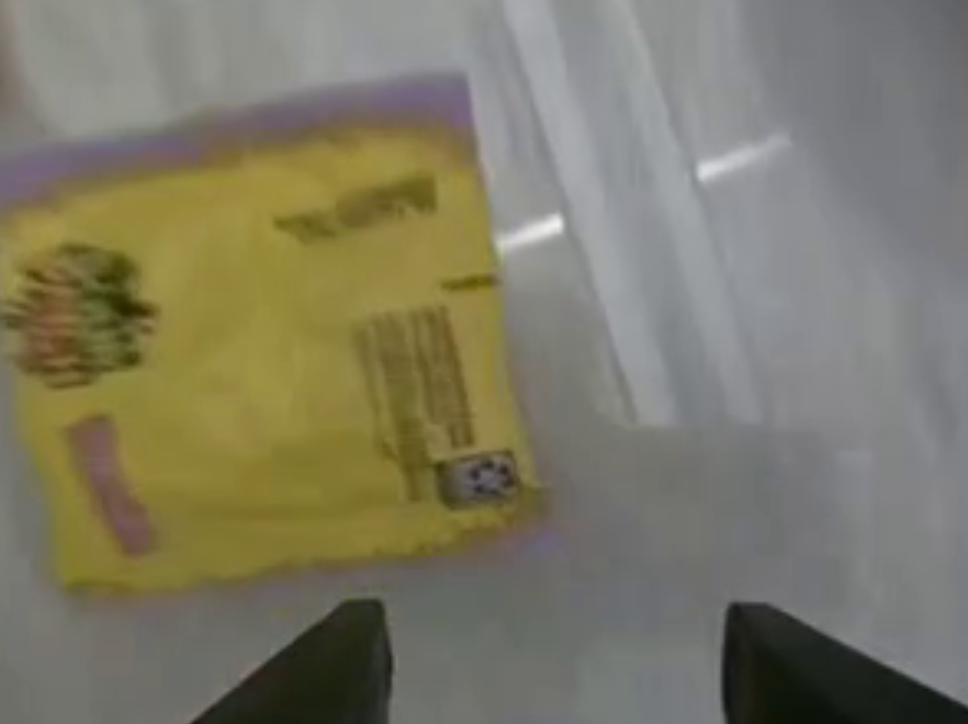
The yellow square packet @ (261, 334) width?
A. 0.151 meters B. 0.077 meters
B

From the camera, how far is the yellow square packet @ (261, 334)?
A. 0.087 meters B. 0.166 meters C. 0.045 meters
B

